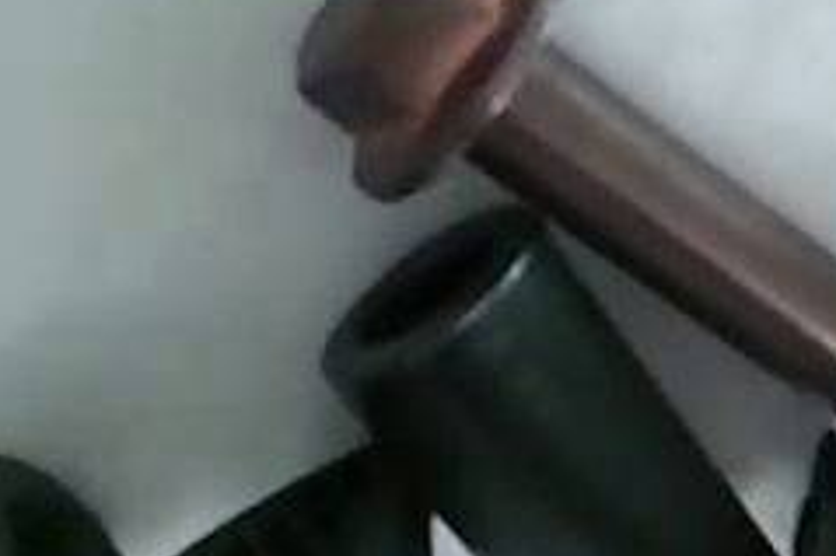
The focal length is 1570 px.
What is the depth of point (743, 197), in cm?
11.3
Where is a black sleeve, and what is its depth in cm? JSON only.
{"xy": [561, 463], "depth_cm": 10.7}
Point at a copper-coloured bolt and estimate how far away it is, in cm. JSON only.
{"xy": [722, 243], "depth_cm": 11.1}
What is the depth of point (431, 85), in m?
0.100
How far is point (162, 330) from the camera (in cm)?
11.4
